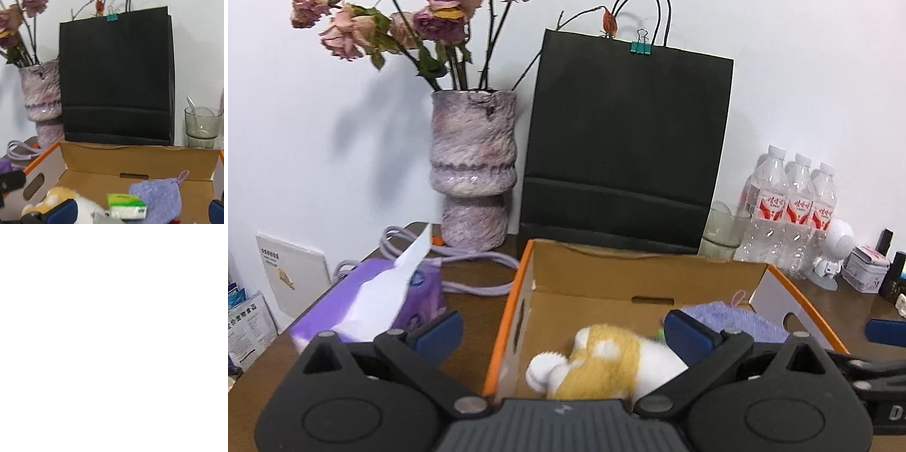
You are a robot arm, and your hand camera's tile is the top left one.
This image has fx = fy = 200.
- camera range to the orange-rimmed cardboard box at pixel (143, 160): 15 inches
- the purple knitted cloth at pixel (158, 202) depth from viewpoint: 10 inches
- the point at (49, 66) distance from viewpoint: 19 inches
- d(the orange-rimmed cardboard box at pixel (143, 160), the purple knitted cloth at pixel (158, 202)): 5 inches
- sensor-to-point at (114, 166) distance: 16 inches
